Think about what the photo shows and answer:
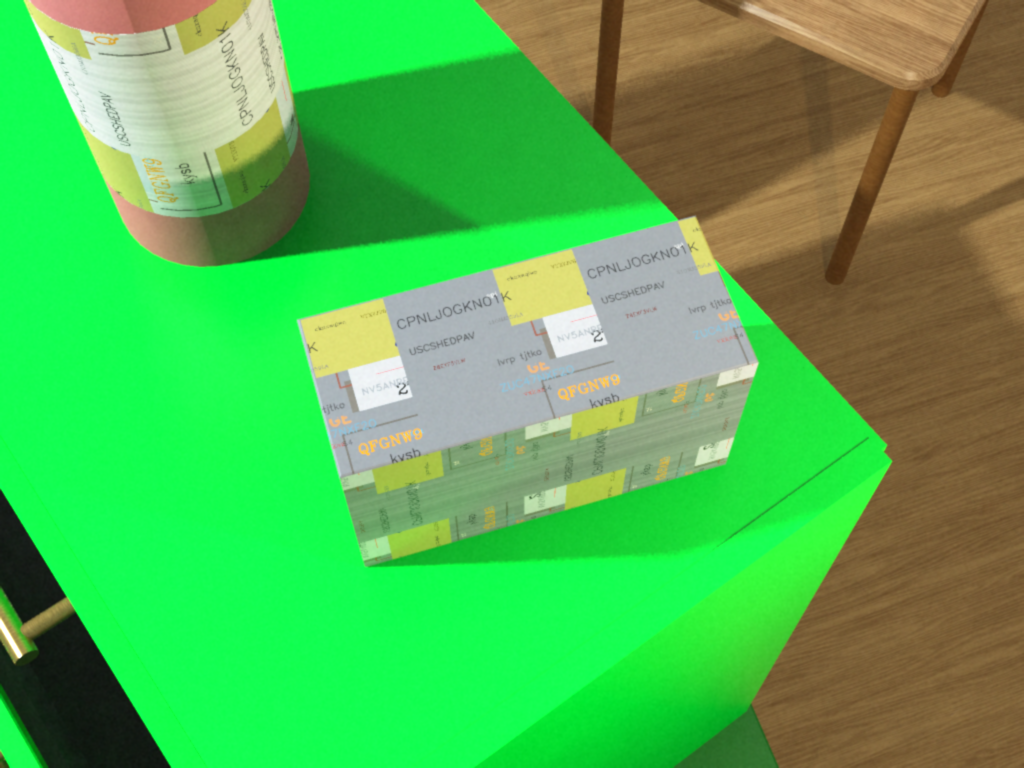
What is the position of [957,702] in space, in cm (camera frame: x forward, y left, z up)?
(174.6, -54.4, -38.9)

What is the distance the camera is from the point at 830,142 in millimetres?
2122

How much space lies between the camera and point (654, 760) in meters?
0.863

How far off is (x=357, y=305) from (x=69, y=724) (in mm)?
353

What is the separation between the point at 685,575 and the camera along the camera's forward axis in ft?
1.873

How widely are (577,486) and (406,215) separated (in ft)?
0.531

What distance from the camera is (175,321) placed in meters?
0.625

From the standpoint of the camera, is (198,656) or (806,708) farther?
(806,708)

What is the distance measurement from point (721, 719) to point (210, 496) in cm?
45.2

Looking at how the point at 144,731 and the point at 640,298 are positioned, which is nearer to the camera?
the point at 640,298

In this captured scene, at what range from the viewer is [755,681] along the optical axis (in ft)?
2.874

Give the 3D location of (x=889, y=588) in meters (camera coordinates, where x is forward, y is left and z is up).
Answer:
(1.812, -0.478, -0.259)

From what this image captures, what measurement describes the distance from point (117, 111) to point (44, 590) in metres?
0.340

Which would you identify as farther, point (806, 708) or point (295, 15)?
point (806, 708)

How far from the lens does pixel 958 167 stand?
6.894ft

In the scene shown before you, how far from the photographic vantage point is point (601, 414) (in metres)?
0.510

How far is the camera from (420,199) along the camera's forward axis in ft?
2.142
